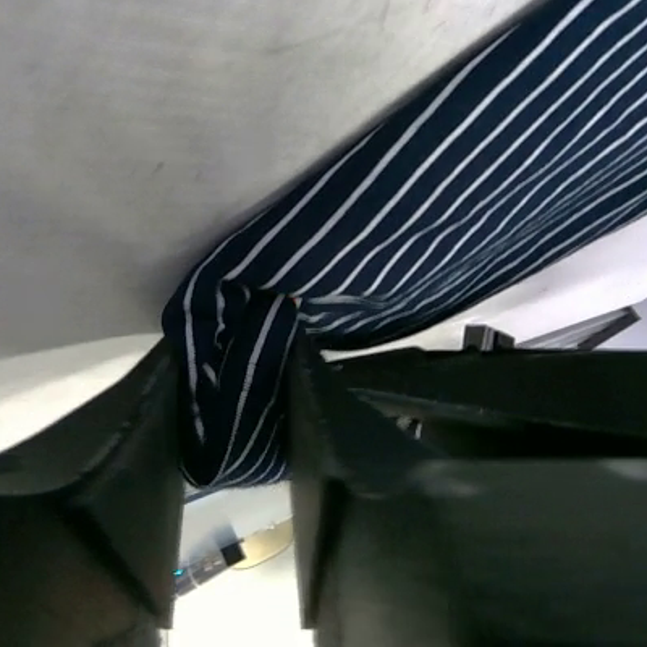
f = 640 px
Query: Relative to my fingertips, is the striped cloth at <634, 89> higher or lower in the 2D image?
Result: higher
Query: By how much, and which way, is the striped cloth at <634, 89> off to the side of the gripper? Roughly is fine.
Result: 8 centimetres to the right
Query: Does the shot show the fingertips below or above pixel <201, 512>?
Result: above
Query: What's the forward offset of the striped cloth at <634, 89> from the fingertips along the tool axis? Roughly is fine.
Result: 3 centimetres
